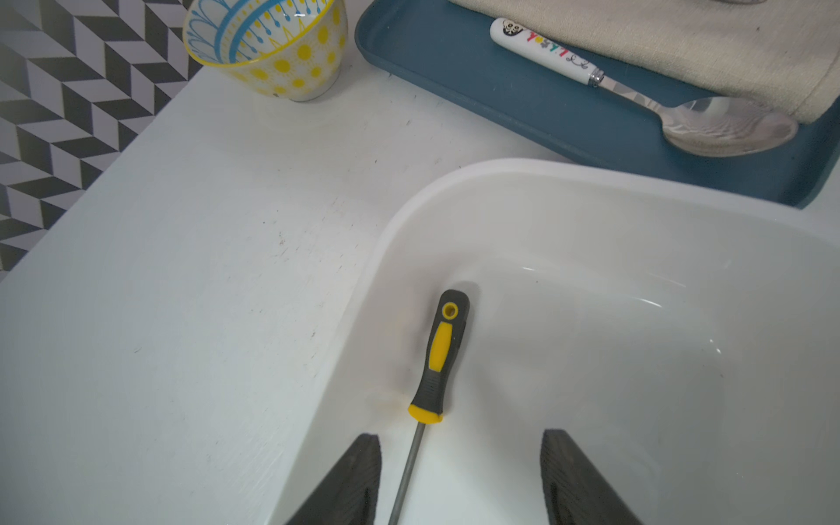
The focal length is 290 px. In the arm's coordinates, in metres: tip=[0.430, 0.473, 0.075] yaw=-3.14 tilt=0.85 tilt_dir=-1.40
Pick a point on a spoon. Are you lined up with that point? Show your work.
Spoon: at (715, 126)
Where the gripper would land if lowered vertically: (467, 426)
Gap right in the picture ≈ 0.133 m
Gap up in the picture ≈ 0.135 m
Picture right, in the arm's axes = (cos(yaw), sin(yaw)) = (cos(-3.14), sin(-3.14)) = (-1.000, -0.002)
Picture up, in the arm's axes = (-sin(yaw), cos(yaw)) = (0.002, -1.000)
Move = gap right × picture right + gap up × picture up = 0.133 × (-1.000, -0.002) + 0.135 × (0.002, -1.000) = (-0.133, -0.135) m
Target = tip + move = (0.430, 0.473) + (-0.133, -0.135) = (0.297, 0.338) m
Length of the move = √((-0.133)² + (-0.135)²) = 0.190 m
Lined up (within 0.02 m)? 0.190 ≥ 0.02, so no
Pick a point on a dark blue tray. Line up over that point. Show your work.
Dark blue tray: at (427, 40)
Where the gripper would land if lowered vertically: (467, 426)
Gap right in the picture ≈ -0.024 m
Gap up in the picture ≈ 0.255 m
Picture right, in the arm's axes = (cos(yaw), sin(yaw)) = (cos(-3.14), sin(-3.14)) = (-1.000, -0.002)
Picture up, in the arm's axes = (-sin(yaw), cos(yaw)) = (0.002, -1.000)
Move = gap right × picture right + gap up × picture up = -0.024 × (-1.000, -0.002) + 0.255 × (0.002, -1.000) = (0.025, -0.255) m
Target = tip + move = (0.430, 0.473) + (0.025, -0.255) = (0.455, 0.218) m
Length of the move = √(0.025² + (-0.255)²) = 0.256 m
Lined up before the move (within 0.02 m)? 0.256 ≥ 0.02, so no
